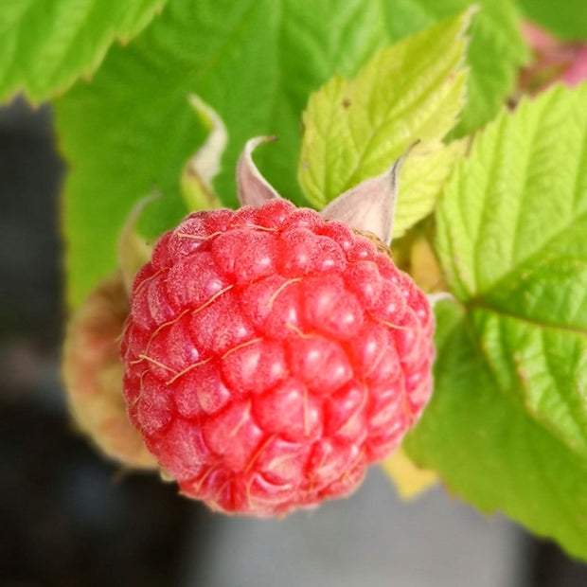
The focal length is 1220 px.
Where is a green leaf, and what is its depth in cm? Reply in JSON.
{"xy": [389, 121], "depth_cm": 8.7}
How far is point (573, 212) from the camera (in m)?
0.092
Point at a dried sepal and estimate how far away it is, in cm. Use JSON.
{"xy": [253, 177], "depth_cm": 8.4}
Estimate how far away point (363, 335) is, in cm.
7.7
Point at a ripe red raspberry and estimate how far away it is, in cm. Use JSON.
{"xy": [272, 356], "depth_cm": 7.6}
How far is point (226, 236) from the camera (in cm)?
7.8
